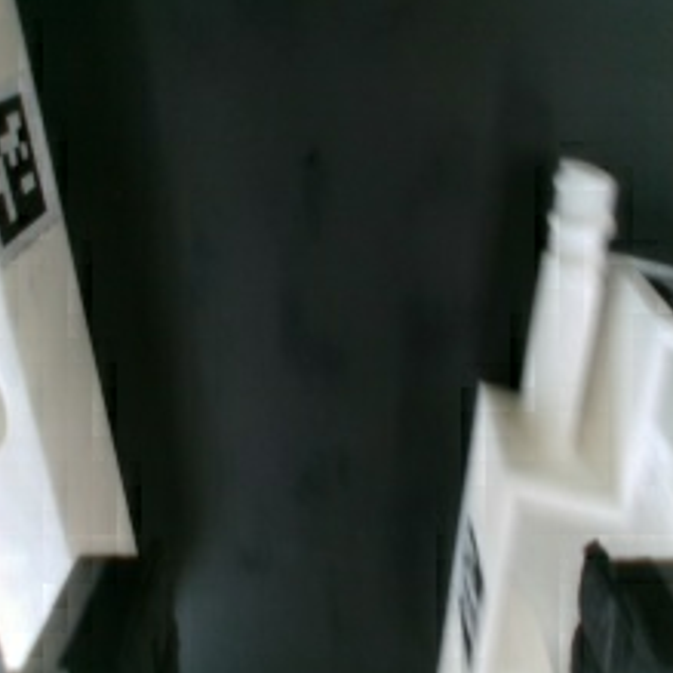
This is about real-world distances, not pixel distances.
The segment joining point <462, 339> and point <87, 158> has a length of 12.3cm.
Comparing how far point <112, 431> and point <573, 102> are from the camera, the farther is point <112, 431>.
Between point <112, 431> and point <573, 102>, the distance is 16.2cm.
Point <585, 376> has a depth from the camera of 15.1cm.
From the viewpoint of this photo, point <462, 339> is 15.9cm away.
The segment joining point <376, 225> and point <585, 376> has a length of 7.0cm.
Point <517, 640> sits 15.6cm from the camera.
